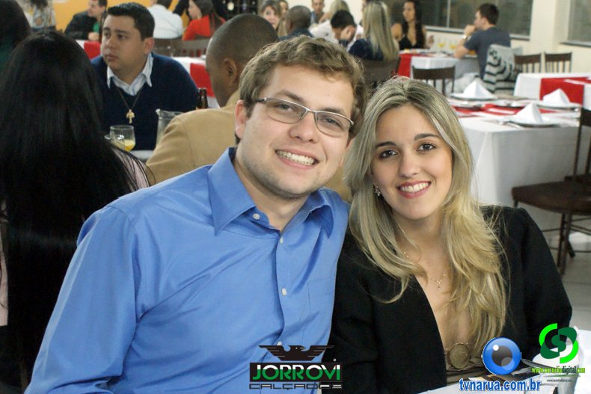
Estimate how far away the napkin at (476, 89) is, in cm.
424.8
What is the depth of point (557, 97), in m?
3.94
